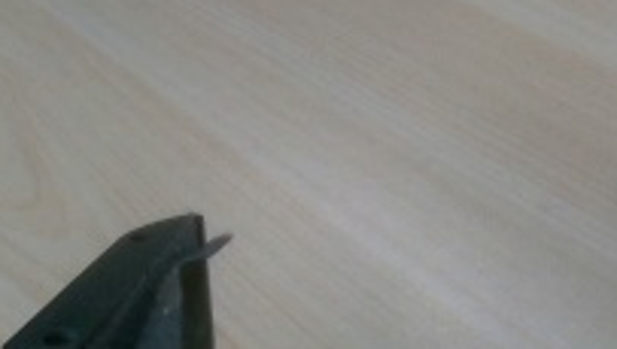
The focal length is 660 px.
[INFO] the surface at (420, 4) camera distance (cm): 20
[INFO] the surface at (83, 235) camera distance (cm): 18
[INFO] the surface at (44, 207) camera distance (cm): 19
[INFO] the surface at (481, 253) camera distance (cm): 15
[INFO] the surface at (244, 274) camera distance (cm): 16
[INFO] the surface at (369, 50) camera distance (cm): 20
